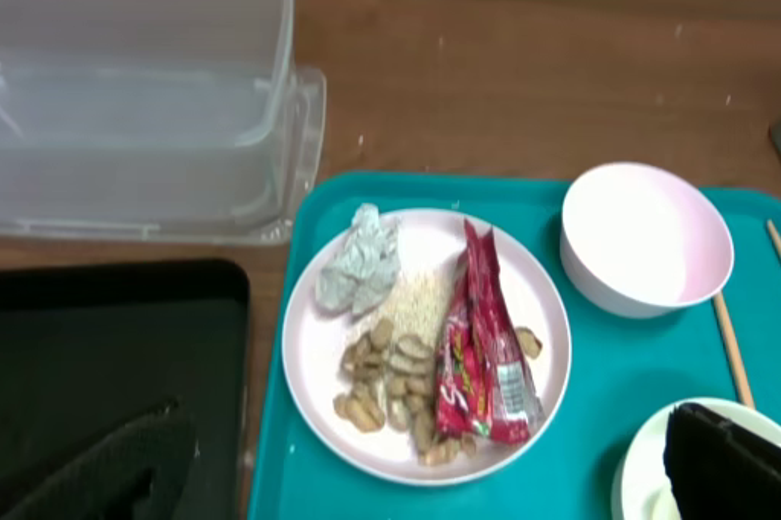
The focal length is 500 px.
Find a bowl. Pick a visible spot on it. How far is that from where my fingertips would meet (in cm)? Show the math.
Where the fingertips would meet: at (426, 422), depth ~ 9.5 cm
Bowl: at (646, 240), depth ~ 38.9 cm
Forward = object depth - fingertip depth = 38.9 - 9.5 = 29.4 cm
Right of the fingertips ~ 17.0 cm
Down from the fingertips ~ -3.9 cm
Distance = sqrt(forward**2 + right**2 + down**2) = sqrt(29.4**2 + 17.0**2 + (-3.9)**2) = 34.2 cm
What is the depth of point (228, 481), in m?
0.282
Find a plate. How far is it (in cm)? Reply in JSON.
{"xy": [316, 334], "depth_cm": 32.7}
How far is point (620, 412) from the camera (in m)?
0.321
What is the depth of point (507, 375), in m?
0.290
